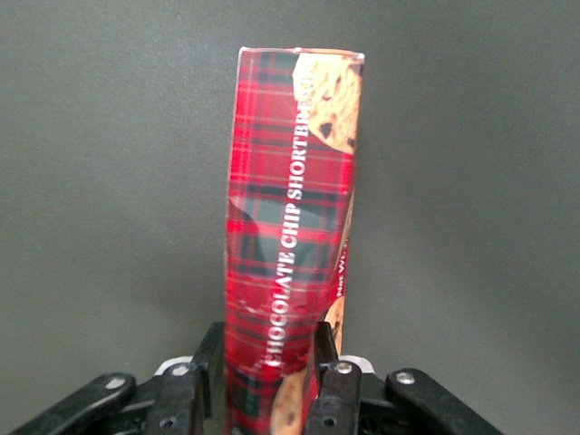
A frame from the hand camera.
Question: Does the point at (464, 24) lie farther from the camera than the point at (285, 367)?
Answer: Yes.

Question: Distance from the point at (464, 24) to the point at (127, 14)?
Answer: ~184 millimeters.

Question: what is distance of the point at (127, 14) to the camera
Answer: ~183 millimeters.

Question: Say how far the point at (391, 192) is from the point at (173, 97).
Answer: ~131 millimeters.

Question: Can you estimate how far the point at (285, 367) is from the point at (131, 130)?
Answer: ~144 millimeters.

Question: Say whether the point at (391, 192) is located less than 300 millimeters from the camera that shot this.
Answer: Yes.

